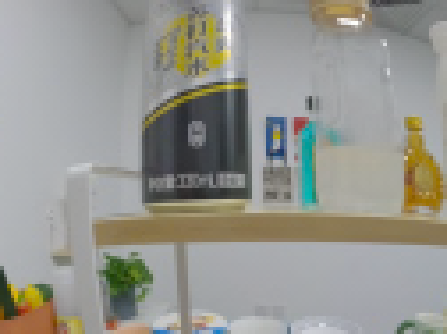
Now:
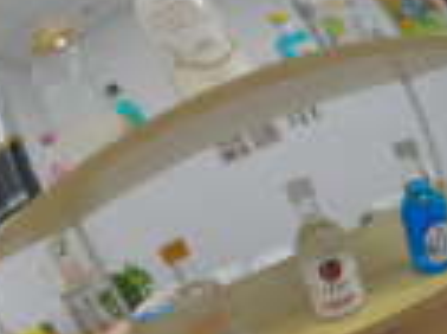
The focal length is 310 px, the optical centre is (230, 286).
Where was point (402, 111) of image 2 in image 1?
hidden
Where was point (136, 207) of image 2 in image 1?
hidden
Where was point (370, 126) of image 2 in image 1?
hidden
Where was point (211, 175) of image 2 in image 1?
hidden
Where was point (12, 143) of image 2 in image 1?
[239, 91]
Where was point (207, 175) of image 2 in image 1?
hidden
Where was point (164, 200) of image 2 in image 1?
hidden
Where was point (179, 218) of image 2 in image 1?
hidden
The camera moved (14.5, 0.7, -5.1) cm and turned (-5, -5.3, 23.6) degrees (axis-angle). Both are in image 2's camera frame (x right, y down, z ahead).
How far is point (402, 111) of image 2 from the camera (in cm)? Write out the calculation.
Match in image 1: hidden, so can't triangulate
Depth by eye ≈ 166.3 cm
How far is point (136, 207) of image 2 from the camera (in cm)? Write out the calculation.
Match in image 1: hidden, so can't triangulate
Depth by eye ≈ 194.7 cm
